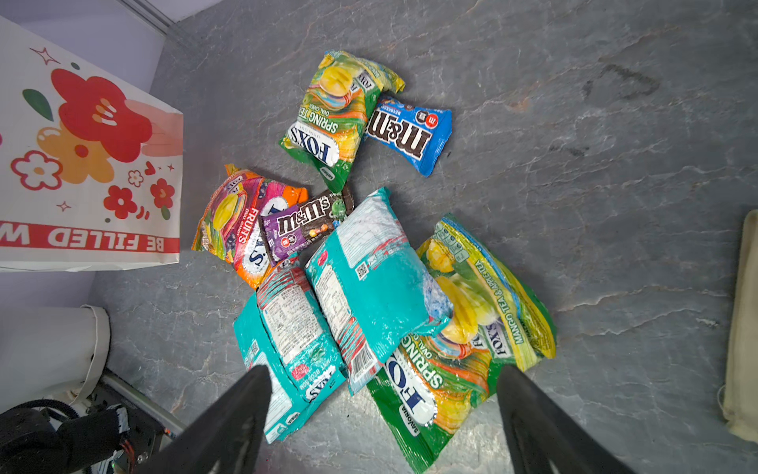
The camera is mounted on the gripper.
The answer for where the purple candy pack near (293,228) is vertically in the image relative to the teal-white pack near (383,300) is up.
With the teal-white pack near (383,300) as reference, camera depth of the purple candy pack near (293,228): farther.
